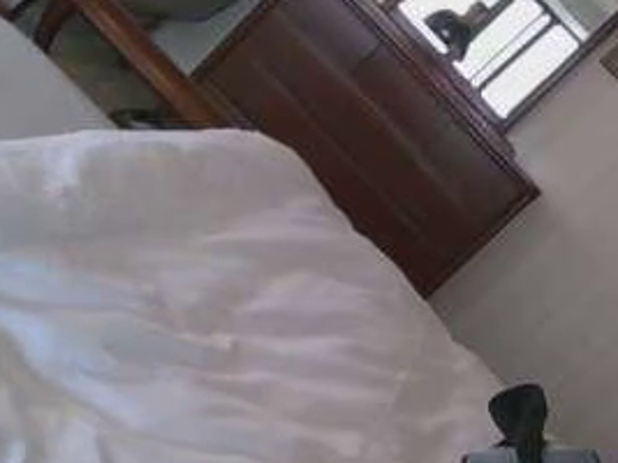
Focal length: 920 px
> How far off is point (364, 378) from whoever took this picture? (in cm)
about 113.2 centimeters
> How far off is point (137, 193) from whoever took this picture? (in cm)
about 105.5 centimeters
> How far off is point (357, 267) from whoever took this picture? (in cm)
about 149.7 centimeters
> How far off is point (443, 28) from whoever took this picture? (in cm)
about 346.6 centimeters
